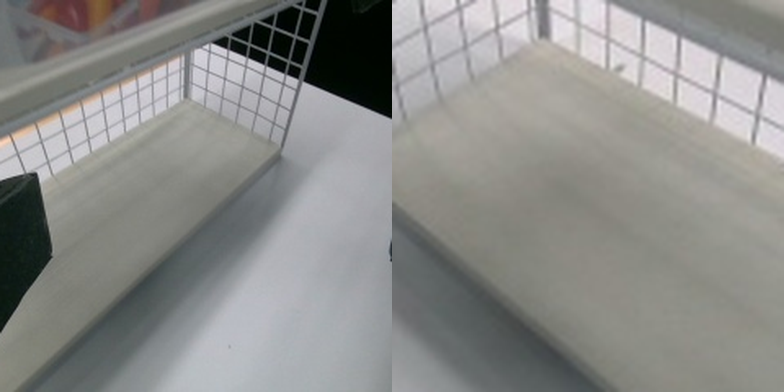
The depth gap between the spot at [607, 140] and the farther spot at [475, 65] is 2.8 inches.
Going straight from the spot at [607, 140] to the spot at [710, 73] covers 3.7 inches.
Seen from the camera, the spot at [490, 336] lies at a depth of 13.8 inches.
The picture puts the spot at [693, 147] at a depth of 16.2 inches.
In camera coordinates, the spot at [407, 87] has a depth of 18.6 inches.
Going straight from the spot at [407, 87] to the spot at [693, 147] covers 7.1 inches.
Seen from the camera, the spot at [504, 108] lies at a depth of 17.2 inches.
